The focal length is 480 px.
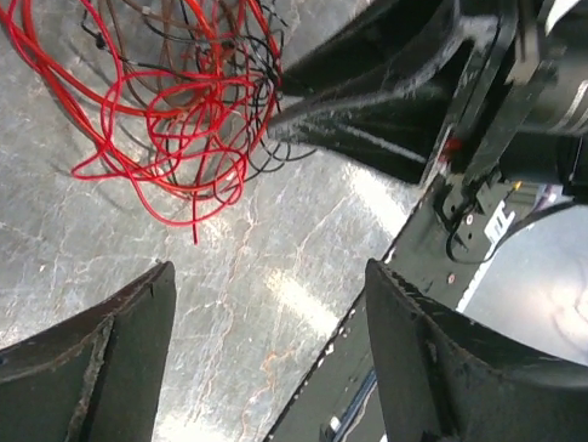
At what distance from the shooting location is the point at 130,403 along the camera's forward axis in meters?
0.10

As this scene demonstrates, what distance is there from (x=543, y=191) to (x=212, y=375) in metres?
0.40

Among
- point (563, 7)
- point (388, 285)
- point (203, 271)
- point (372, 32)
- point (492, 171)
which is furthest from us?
point (492, 171)

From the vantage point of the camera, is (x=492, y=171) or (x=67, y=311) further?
(x=492, y=171)

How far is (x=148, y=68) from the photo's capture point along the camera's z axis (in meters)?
0.24

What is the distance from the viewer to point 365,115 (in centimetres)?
20.5

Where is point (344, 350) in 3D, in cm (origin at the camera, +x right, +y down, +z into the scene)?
(3.9, 9.9, 36.7)

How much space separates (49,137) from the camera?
0.712 feet

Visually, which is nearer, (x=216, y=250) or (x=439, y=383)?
(x=439, y=383)

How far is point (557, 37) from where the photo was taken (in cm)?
16.5

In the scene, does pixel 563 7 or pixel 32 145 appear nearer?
pixel 563 7

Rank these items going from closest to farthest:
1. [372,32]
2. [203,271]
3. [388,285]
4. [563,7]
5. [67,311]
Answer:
[388,285] → [563,7] → [372,32] → [67,311] → [203,271]

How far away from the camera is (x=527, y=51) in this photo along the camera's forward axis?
142 mm

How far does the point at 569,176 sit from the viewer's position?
375mm

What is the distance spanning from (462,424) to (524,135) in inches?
15.10

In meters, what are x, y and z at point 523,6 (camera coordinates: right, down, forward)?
(0.070, -0.066, 0.147)

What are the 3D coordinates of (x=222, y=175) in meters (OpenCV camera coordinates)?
(-0.042, -0.027, 0.276)

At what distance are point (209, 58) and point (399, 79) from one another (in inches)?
4.94

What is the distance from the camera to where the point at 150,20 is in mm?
236

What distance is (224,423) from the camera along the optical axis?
0.31 m

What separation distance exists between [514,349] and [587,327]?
684mm

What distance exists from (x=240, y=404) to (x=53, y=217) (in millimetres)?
173

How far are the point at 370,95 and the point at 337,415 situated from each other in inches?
10.85
